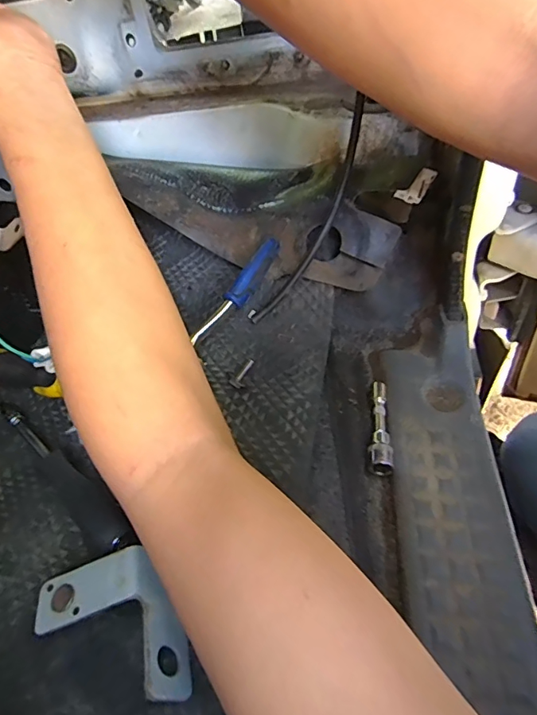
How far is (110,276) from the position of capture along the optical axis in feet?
0.84

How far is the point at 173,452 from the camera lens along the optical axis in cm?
23.9

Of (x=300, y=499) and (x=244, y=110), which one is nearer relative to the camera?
(x=300, y=499)

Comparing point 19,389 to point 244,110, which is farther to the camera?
point 244,110

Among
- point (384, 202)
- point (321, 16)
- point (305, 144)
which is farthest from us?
point (305, 144)

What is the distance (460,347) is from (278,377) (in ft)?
0.46

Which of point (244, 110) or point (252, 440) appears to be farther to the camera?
point (244, 110)

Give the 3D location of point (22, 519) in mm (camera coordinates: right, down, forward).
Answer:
(-163, 107, 304)

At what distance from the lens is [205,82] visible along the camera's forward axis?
48.7cm

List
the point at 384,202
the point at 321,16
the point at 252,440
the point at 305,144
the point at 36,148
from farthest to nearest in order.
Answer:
the point at 305,144 > the point at 384,202 > the point at 252,440 > the point at 36,148 > the point at 321,16

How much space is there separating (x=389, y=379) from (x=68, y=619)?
255mm

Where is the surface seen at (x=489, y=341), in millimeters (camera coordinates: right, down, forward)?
(258, -20, 548)

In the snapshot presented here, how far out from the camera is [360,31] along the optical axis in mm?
213

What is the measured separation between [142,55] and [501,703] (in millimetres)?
595

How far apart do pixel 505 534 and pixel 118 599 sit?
21.4 cm

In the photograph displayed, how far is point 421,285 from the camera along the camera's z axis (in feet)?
1.29

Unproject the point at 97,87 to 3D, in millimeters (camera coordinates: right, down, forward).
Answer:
(-191, -302, 488)

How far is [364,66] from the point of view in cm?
22.4

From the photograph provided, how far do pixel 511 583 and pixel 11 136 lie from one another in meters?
0.38

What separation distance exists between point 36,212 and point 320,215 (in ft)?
0.70

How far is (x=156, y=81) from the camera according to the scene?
0.49 metres

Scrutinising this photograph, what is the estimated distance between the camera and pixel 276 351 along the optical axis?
14.79 inches

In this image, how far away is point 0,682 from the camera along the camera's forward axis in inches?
9.47
